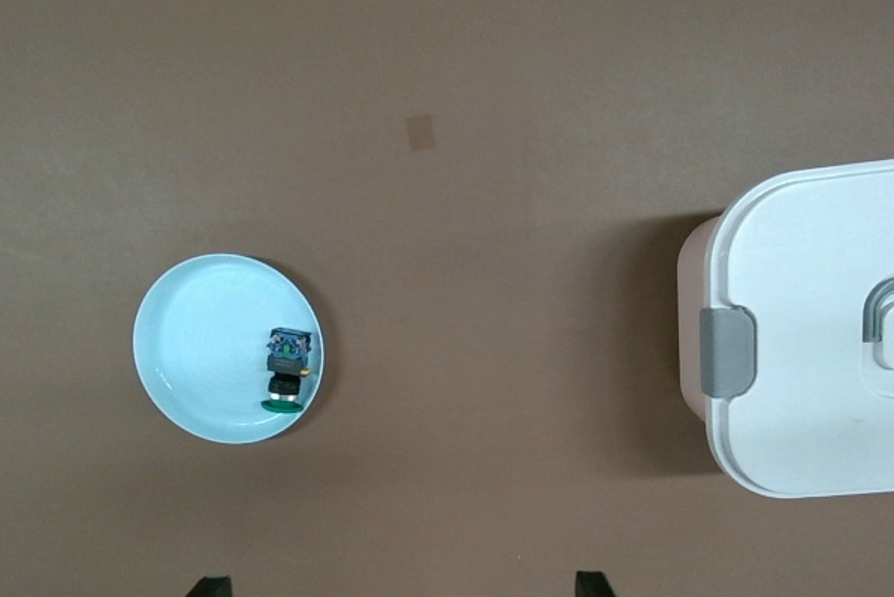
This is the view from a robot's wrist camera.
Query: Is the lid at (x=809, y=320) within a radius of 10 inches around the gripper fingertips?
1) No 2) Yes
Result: 1
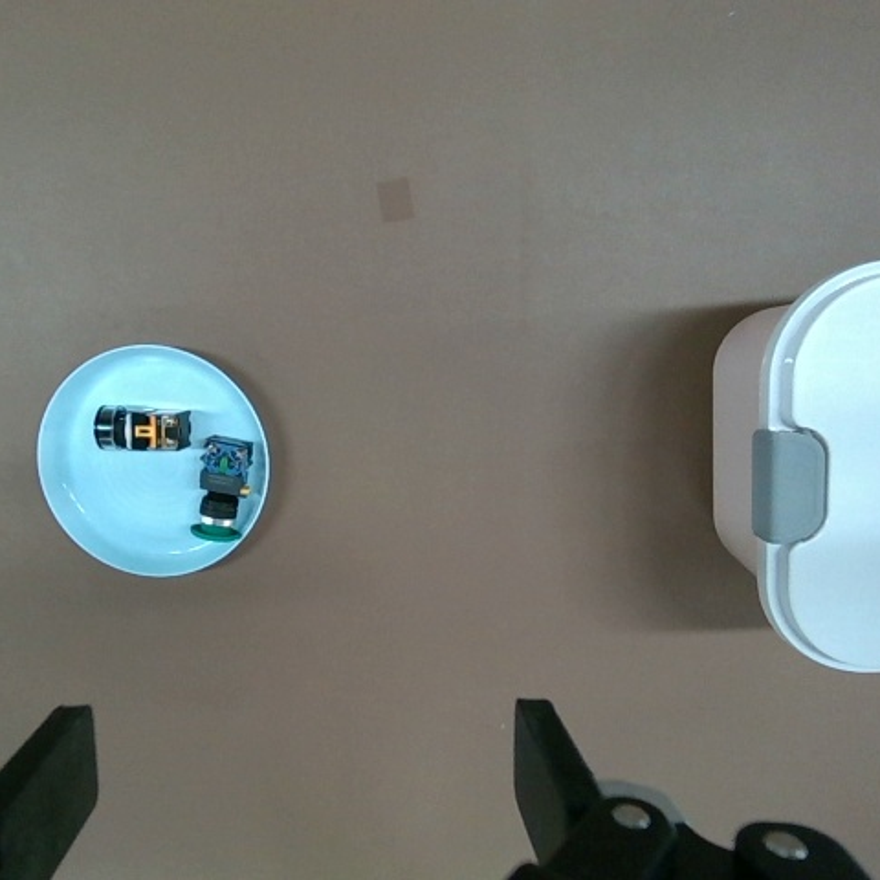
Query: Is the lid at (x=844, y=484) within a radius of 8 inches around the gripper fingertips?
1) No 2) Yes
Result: 1
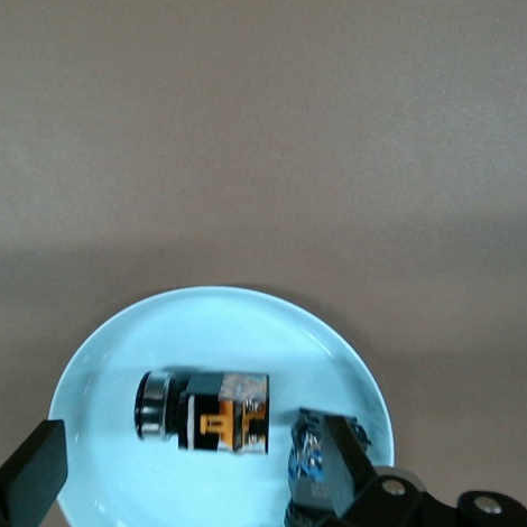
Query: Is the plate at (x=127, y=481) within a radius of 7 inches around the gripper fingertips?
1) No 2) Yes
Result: 2
